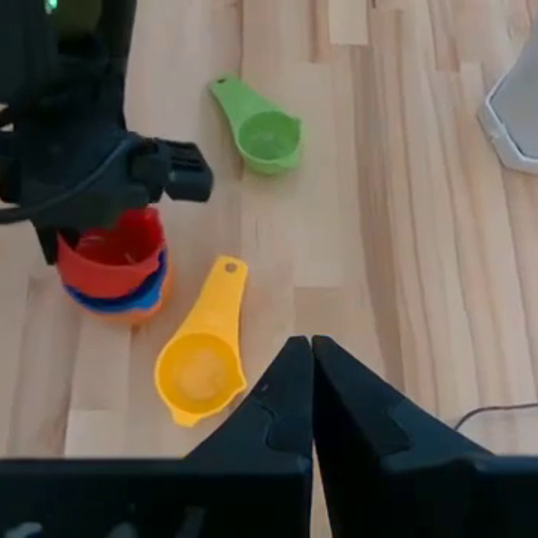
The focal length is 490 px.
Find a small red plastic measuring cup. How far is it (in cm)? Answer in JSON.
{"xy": [111, 262], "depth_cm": 34.0}
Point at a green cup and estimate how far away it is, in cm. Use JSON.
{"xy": [266, 129], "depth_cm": 46.2}
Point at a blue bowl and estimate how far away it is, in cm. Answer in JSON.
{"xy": [144, 298], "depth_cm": 35.7}
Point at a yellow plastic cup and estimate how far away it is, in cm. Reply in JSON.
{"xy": [201, 378], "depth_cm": 38.3}
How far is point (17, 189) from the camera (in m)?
0.27
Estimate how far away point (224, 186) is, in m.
0.46
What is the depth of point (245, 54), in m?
0.51
